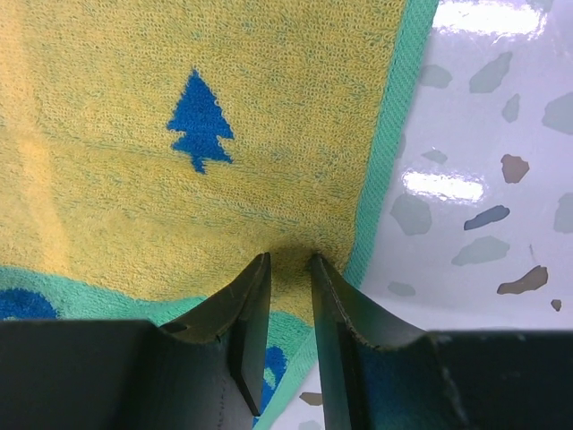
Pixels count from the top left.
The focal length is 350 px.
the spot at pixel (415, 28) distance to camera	0.11m.
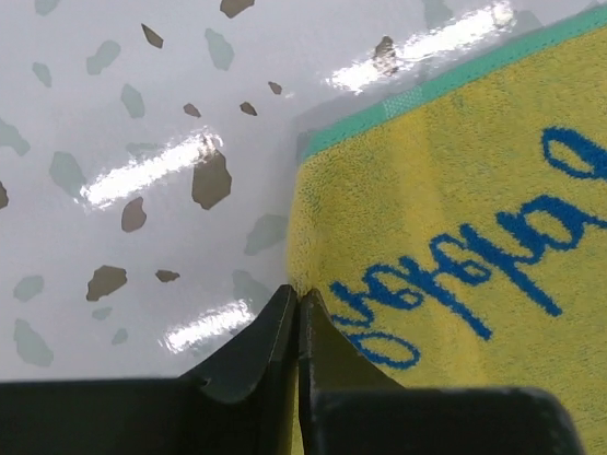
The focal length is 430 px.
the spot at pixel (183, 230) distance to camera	0.16m.
